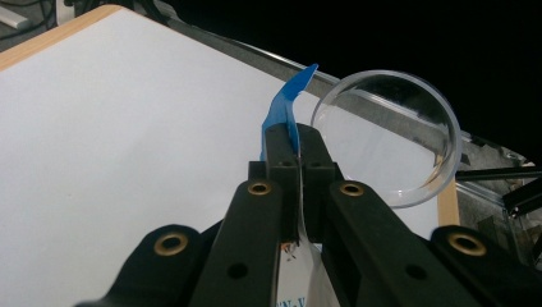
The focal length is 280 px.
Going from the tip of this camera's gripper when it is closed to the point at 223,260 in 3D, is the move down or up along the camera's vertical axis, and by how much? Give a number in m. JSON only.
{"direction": "down", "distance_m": 0.019}

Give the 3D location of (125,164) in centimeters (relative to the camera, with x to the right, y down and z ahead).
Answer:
(-13.9, 1.1, 26.5)

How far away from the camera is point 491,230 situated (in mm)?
1257

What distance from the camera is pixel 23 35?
118.6 cm

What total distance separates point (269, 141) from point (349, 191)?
37 mm

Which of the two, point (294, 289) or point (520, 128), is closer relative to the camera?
point (294, 289)

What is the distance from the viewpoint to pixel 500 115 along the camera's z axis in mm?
1251

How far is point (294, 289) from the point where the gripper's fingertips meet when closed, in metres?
0.17

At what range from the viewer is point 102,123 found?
0.935 ft

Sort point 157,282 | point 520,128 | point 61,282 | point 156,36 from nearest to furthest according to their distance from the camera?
point 157,282 → point 61,282 → point 156,36 → point 520,128

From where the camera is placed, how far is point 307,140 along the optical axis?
0.10m

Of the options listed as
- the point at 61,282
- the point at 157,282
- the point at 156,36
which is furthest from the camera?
the point at 156,36

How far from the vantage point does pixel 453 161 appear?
13.5 cm

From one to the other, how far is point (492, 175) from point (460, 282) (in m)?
1.59

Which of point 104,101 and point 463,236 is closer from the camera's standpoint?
point 463,236

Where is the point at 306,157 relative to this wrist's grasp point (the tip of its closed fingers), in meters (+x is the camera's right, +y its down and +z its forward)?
(0.002, 0.000, -0.019)

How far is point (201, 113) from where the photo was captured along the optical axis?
0.33 metres

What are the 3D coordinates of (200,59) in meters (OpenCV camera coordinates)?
(-0.099, -0.130, 0.386)

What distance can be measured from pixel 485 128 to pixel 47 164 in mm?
1668

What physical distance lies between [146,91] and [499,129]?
158.4 centimetres

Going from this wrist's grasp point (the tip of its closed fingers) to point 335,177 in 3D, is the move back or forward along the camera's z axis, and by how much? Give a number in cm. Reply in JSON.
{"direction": "back", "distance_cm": 2.2}

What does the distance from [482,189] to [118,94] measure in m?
1.68

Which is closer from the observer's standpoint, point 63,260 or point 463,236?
point 463,236

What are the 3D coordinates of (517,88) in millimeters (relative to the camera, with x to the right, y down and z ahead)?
(1004, -262, 1122)

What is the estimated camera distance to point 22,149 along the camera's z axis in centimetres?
24.8

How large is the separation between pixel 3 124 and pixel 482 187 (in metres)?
1.78

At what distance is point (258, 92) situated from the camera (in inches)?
14.79
